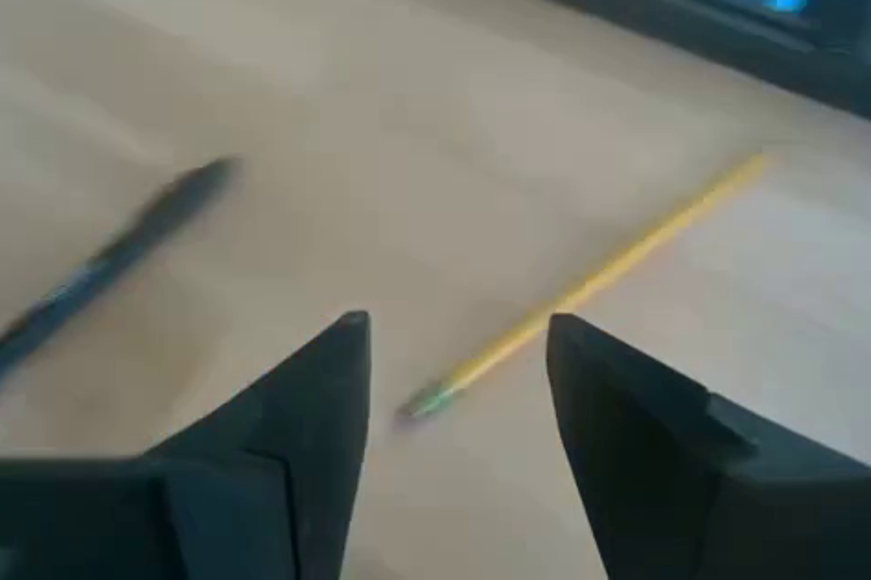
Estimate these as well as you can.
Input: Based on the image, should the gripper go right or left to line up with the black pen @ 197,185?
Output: left
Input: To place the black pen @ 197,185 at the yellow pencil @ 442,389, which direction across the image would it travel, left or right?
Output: right
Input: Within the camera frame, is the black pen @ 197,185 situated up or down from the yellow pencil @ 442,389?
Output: up
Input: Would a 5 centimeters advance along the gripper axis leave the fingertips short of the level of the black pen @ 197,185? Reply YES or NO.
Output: YES
